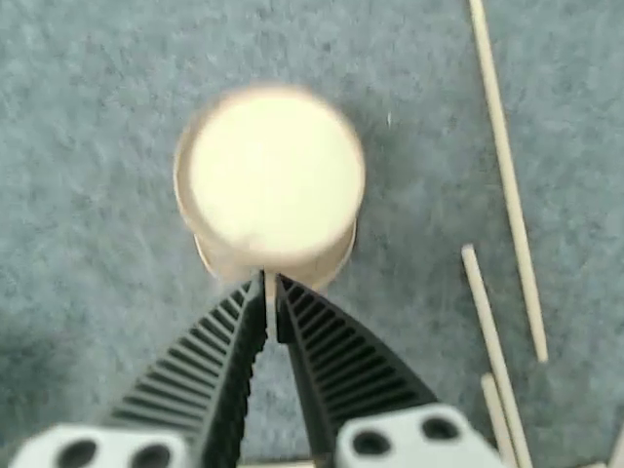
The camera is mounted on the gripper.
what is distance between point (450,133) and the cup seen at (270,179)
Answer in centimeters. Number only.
12.6
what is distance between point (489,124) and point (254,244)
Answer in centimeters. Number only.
15.2
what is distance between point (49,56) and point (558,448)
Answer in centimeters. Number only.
30.1
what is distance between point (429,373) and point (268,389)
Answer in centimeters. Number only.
7.3
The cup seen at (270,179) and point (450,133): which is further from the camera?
point (450,133)
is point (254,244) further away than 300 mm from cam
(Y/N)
N.
